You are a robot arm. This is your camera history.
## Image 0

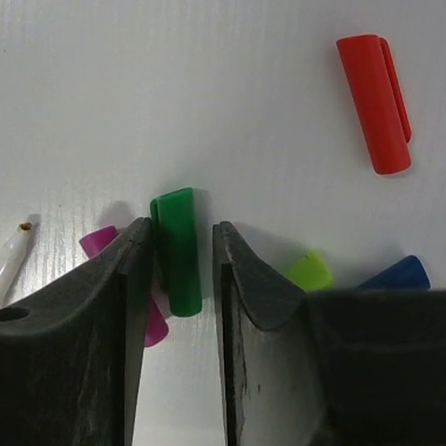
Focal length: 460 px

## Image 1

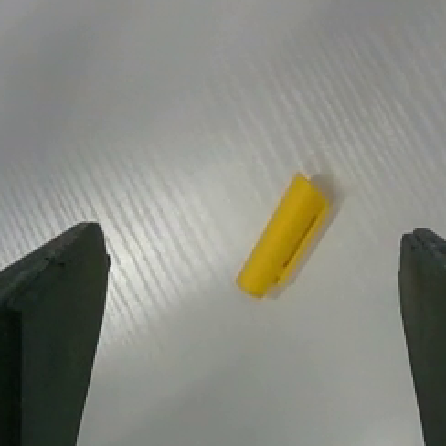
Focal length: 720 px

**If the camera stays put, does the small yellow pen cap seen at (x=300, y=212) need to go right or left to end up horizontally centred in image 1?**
left

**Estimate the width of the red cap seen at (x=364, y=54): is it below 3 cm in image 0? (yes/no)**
Yes.

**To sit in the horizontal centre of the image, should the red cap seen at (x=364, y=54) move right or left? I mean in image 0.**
left

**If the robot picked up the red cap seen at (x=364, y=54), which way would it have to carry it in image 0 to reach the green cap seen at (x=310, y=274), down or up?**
down

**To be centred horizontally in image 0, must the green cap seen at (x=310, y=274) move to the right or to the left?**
left

